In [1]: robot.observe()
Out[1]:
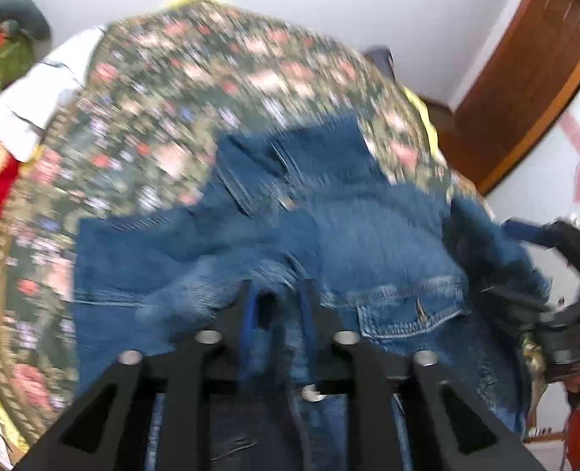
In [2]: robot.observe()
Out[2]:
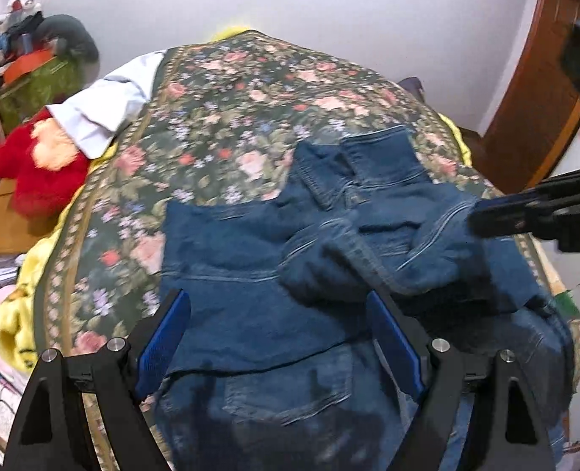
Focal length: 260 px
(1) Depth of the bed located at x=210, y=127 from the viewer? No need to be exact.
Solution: 395 millimetres
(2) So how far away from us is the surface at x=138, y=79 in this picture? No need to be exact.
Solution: 507 millimetres
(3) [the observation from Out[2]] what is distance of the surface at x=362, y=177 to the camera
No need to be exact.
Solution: 356 millimetres
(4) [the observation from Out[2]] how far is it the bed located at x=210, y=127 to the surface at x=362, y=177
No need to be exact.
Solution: 258 millimetres
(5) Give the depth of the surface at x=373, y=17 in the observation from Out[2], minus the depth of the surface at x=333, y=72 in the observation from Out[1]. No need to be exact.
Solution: 631 millimetres
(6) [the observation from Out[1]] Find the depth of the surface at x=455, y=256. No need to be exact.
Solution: 295 millimetres
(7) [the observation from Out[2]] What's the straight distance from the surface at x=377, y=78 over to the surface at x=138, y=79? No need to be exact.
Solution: 658 millimetres
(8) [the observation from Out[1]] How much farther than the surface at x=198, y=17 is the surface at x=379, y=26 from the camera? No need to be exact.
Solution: 721 millimetres
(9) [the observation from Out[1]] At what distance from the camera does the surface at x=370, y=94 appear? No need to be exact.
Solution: 466 millimetres
